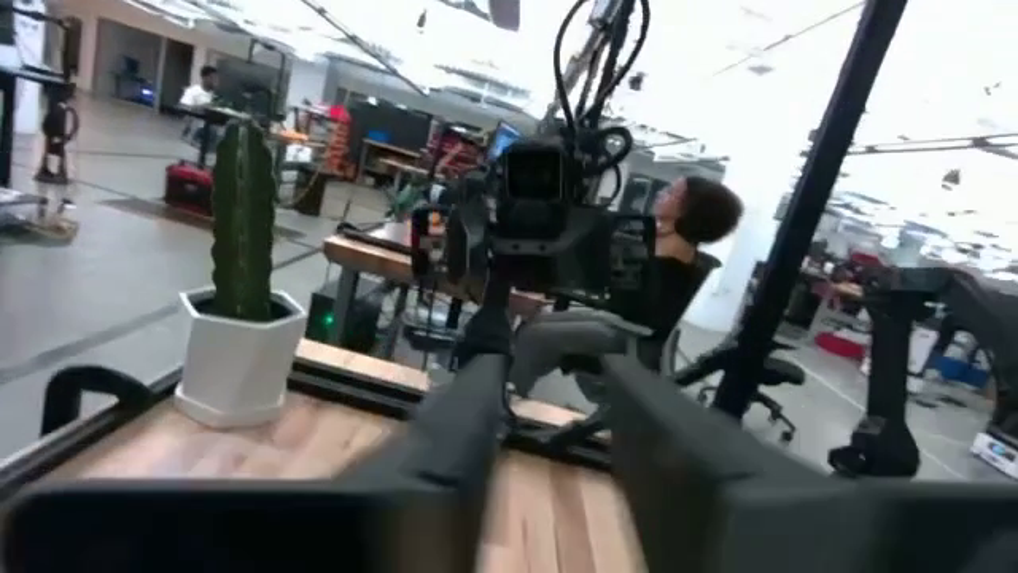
Please estimate the real-world length of the cactus, taking its longest visible dimension. Report lengths in centimetres.

22.9 centimeters

